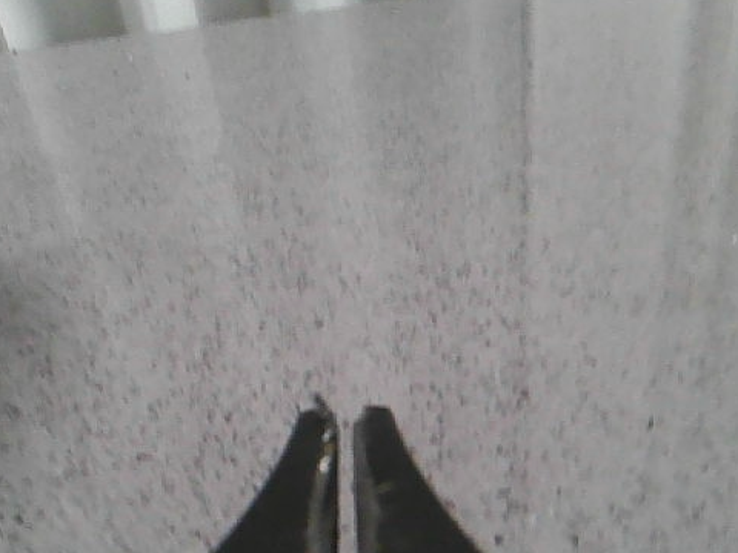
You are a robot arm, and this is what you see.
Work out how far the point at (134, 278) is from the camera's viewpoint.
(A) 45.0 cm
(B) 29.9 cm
B
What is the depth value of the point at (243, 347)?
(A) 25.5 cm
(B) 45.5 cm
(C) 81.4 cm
A
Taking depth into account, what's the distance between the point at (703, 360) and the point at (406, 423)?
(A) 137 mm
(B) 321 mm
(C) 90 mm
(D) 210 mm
C
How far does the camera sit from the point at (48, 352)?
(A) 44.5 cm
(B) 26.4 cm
B
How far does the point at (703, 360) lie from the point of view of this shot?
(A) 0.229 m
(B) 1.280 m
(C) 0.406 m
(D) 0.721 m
A
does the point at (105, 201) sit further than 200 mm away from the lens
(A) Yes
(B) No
A
